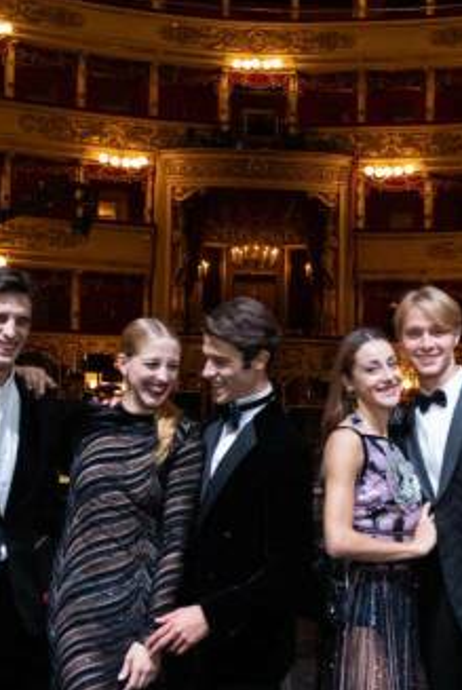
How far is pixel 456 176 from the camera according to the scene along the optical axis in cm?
2603

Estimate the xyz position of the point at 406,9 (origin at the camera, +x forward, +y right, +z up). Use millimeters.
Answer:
(26486, 4017, 7649)

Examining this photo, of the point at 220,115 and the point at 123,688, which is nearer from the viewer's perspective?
the point at 123,688

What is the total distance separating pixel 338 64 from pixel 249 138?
3078 mm

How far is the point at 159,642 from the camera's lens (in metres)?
3.14

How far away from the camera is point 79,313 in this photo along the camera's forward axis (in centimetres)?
2556

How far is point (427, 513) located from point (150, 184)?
75.7ft

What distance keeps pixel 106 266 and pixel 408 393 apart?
741 centimetres

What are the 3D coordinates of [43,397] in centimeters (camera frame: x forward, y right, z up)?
(359, -57, -16)

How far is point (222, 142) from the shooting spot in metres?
25.6

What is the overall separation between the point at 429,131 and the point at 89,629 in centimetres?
2379

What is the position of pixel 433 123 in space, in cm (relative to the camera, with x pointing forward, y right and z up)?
(2576, 454, 495)

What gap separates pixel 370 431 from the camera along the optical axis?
337cm

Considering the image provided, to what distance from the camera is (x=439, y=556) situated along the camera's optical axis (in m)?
3.41

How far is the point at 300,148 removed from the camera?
83.5 ft

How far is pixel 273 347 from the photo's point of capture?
340cm

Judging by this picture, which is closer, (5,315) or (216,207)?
(5,315)

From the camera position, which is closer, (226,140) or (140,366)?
(140,366)

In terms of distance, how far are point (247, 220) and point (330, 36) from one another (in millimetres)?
4697

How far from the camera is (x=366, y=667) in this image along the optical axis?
334cm

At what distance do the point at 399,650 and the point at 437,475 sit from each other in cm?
53
